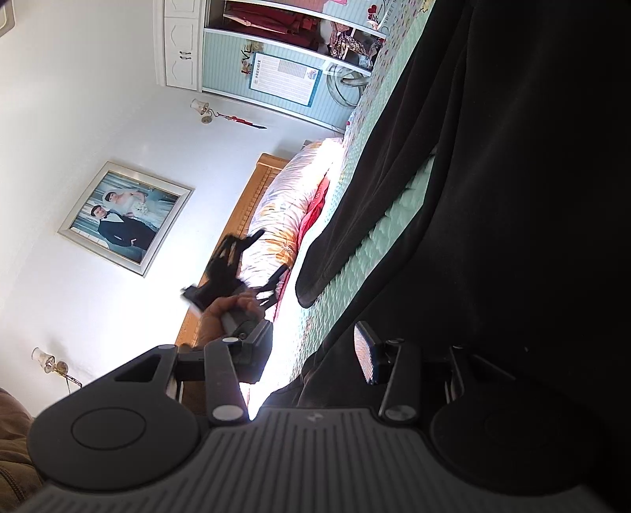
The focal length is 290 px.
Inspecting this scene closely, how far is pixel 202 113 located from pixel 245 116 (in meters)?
0.398

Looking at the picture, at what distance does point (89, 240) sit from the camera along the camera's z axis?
1585 millimetres

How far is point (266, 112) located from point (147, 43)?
1.397 metres

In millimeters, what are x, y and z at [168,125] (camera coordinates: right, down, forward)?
(-1282, -1148, 2144)

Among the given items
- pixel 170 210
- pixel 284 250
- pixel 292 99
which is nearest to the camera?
pixel 284 250

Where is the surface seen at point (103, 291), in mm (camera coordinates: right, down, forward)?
(-1356, 213, 1516)

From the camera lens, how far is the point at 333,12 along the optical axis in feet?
5.218

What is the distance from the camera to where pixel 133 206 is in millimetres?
1779

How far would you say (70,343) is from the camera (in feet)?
4.328

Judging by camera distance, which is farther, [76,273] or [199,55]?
[199,55]

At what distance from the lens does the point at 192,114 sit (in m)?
2.259

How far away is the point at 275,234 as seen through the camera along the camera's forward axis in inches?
51.79

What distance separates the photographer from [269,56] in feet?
6.686

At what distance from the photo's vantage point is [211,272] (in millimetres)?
430

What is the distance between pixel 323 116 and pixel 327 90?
0.288 meters

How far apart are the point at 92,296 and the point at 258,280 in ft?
4.052

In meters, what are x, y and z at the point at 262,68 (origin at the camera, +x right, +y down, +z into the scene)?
(-0.469, -1.642, 2.149)

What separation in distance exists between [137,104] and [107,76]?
567mm

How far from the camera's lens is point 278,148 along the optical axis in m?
2.326

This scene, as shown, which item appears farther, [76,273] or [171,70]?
[171,70]

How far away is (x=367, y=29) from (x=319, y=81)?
2.164 feet

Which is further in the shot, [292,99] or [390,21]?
[292,99]

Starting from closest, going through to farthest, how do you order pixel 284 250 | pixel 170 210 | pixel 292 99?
pixel 284 250 < pixel 170 210 < pixel 292 99
